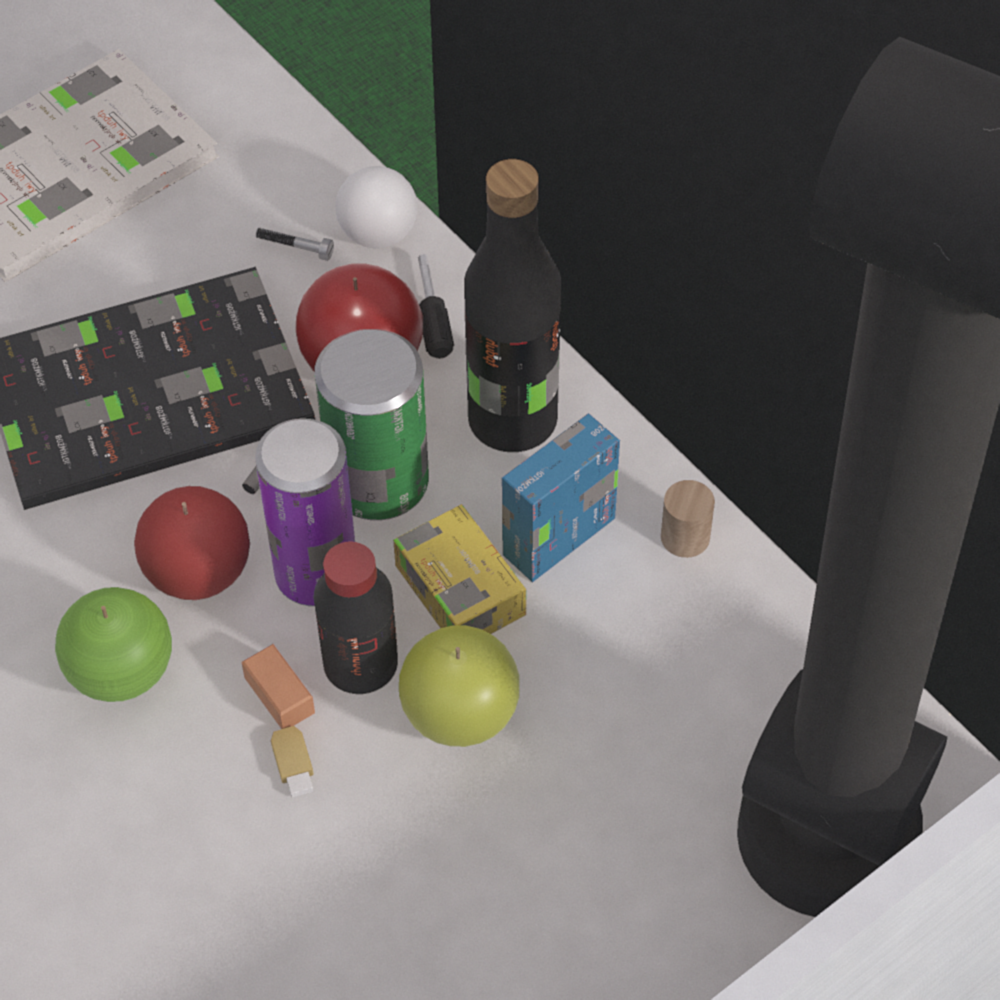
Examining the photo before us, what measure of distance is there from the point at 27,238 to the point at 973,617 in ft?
3.04

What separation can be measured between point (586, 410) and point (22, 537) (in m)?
0.38

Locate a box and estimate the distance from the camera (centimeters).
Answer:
(559, 497), 137.5 centimeters

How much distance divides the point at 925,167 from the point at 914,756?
504mm

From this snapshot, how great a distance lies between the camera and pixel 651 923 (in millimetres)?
1297

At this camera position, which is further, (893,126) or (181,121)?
(181,121)

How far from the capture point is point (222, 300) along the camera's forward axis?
1.55 metres

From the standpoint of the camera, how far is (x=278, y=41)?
2882 millimetres

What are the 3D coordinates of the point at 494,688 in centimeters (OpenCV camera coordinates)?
(-0.3, 11.0, 131.9)

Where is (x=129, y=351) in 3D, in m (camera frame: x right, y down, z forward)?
(-0.249, -0.100, 1.521)

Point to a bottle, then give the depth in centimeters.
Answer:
(512, 319), 137.2 centimeters

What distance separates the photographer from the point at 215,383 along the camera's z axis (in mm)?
1505

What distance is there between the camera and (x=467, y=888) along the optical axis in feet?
4.30

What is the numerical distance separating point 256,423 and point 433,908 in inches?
14.19

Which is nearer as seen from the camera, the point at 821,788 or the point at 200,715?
the point at 821,788

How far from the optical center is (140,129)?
163.2 centimetres

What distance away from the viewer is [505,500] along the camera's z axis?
138.4cm

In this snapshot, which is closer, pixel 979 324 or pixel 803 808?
pixel 979 324

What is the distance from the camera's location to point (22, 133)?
1.63 metres
